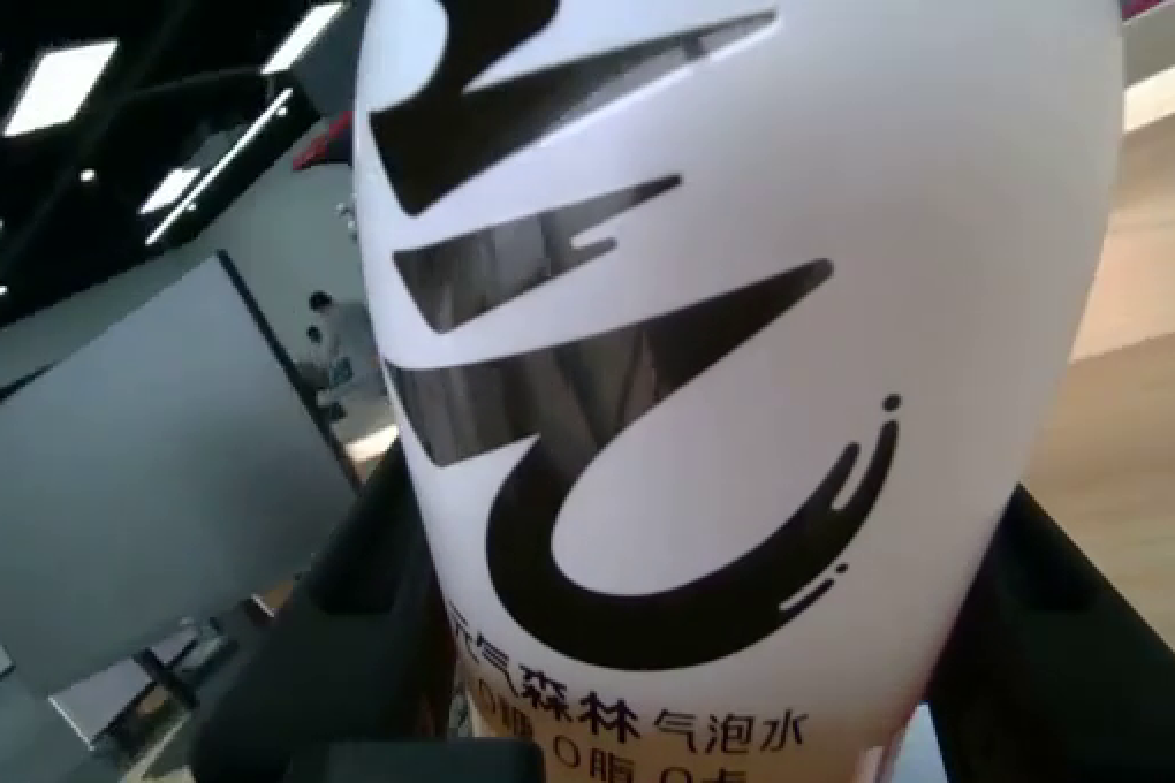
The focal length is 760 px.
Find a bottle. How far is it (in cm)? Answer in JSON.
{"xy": [719, 394], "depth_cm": 6.0}
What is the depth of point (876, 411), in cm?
6.1
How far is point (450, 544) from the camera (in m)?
0.076
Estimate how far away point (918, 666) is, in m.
0.081
